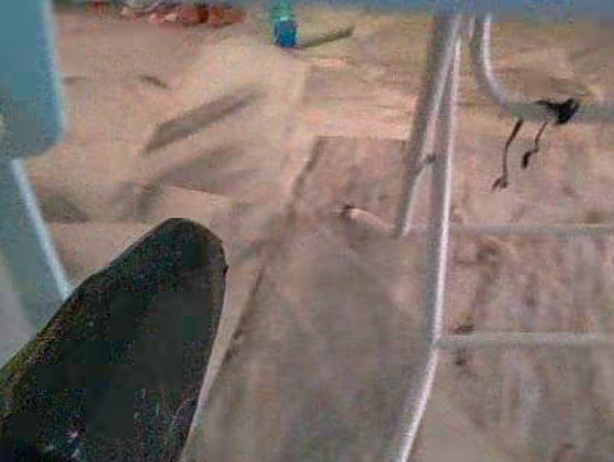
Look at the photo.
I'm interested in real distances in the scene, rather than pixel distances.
* **point (x=191, y=197) distance from point (x=598, y=351):** 0.78 meters.
* **point (x=598, y=351) range from camera:** 0.90 meters.
* **nearer item, point (x=486, y=401) vs point (x=442, y=189):** Point (x=442, y=189).
